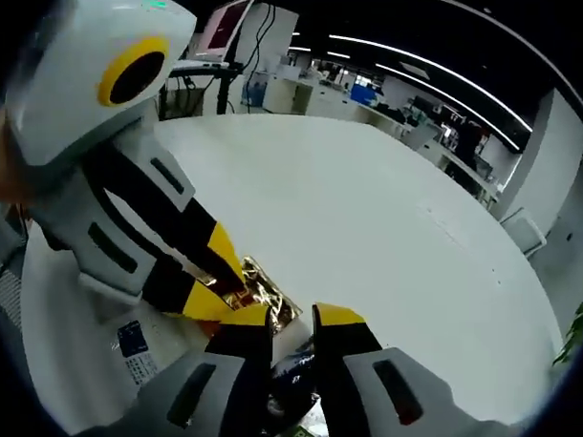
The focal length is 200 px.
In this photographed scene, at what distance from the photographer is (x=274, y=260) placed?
0.168 metres

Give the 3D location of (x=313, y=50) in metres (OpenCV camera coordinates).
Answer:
(0.572, -4.522, 4.008)

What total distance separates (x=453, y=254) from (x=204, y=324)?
1.143ft

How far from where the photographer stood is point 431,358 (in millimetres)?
117

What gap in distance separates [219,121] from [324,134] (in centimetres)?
27.2

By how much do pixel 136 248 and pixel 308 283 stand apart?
12.7 cm

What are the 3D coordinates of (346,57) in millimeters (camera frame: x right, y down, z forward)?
(1460, -4286, 3977)

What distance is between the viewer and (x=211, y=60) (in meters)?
0.412

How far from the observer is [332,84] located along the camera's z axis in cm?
370.6

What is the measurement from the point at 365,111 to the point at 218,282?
266.9 centimetres

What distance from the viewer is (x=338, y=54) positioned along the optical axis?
3966mm

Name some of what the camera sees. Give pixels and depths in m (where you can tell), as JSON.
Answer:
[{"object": "dark printed packet", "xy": [293, 378], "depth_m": 0.085}, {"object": "gold foil sachet", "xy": [262, 294], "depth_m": 0.141}, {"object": "white leaflet", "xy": [133, 347]}]

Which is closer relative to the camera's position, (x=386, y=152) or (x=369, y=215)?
(x=369, y=215)

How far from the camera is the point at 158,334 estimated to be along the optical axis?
9.5 cm

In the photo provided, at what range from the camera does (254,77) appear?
311.4cm

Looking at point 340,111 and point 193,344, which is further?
point 340,111

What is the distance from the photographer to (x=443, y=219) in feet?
1.075

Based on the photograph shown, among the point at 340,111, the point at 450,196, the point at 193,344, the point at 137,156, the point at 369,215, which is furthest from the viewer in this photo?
the point at 340,111
